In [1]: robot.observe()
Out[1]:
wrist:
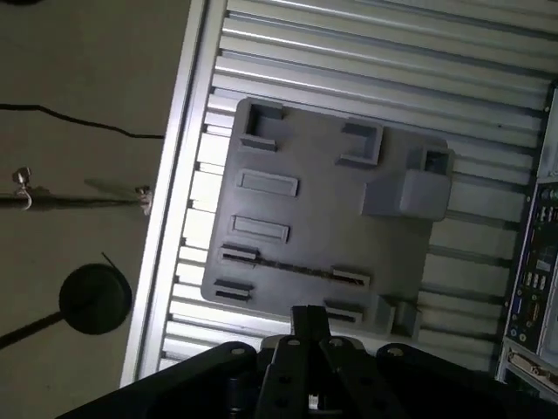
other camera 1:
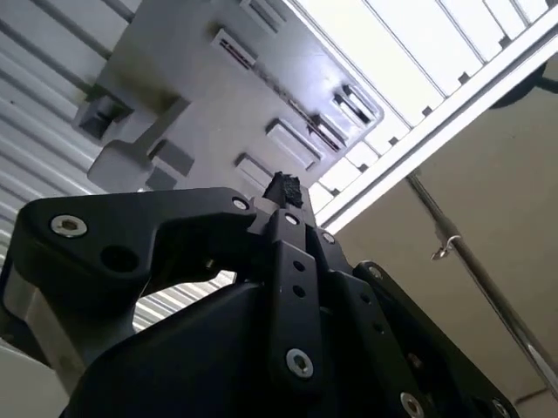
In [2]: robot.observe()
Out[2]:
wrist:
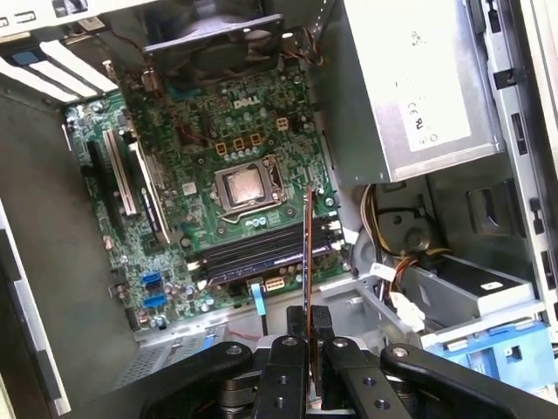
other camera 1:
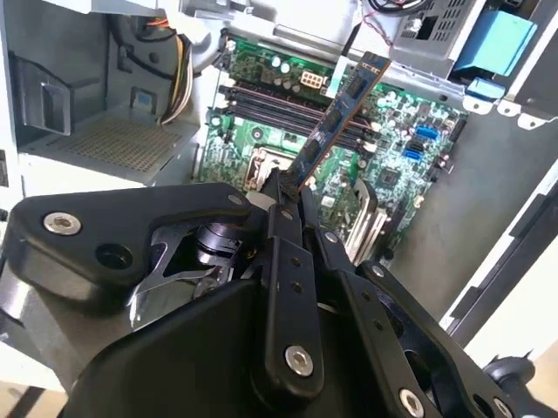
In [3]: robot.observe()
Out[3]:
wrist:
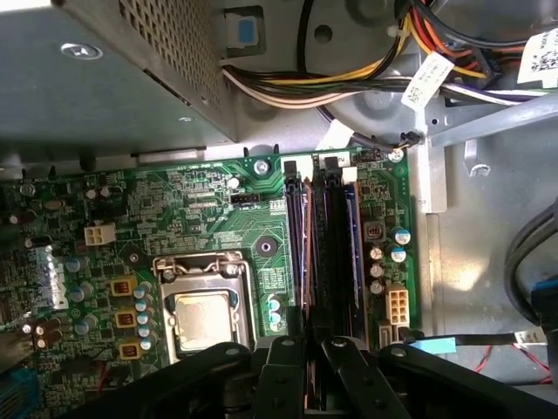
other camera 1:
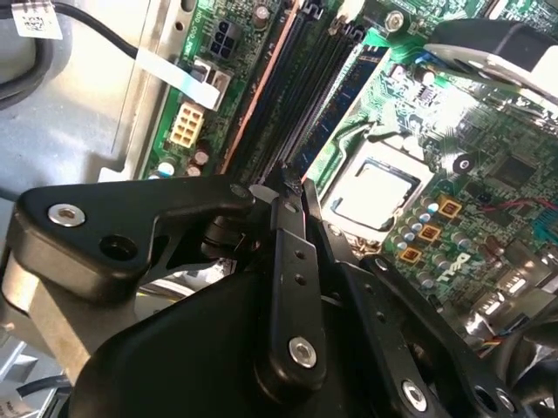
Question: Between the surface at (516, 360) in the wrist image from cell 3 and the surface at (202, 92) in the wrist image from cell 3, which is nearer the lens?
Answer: The surface at (202, 92) in the wrist image from cell 3.

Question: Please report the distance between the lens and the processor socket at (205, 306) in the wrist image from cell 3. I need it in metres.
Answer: 0.189 m.

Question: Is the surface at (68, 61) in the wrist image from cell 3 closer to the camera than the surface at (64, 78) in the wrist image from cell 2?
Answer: Yep.

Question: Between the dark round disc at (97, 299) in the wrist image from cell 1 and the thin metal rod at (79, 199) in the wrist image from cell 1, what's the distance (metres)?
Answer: 0.725 m.

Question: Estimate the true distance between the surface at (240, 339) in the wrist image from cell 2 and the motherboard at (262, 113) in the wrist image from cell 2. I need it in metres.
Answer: 0.246 m.

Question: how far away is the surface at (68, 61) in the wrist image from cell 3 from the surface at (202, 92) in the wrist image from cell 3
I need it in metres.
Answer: 0.063 m.

